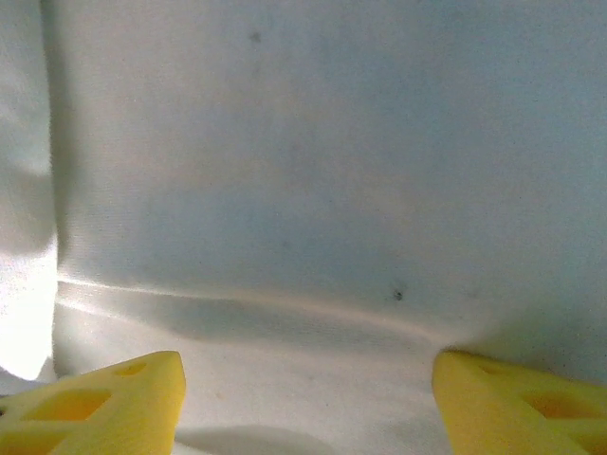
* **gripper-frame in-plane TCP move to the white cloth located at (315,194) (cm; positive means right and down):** [+0, -5]
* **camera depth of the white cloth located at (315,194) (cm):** 8
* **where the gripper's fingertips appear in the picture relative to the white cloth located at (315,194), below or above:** below
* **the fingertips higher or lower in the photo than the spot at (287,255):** lower
